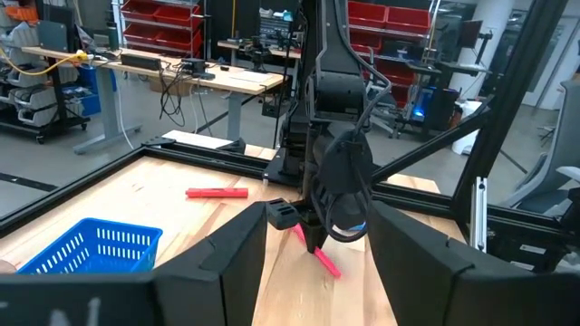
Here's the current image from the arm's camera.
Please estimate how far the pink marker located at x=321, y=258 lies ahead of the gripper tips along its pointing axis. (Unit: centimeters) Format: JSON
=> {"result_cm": 28.6}
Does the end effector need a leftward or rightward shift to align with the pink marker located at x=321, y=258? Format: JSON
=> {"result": "right"}
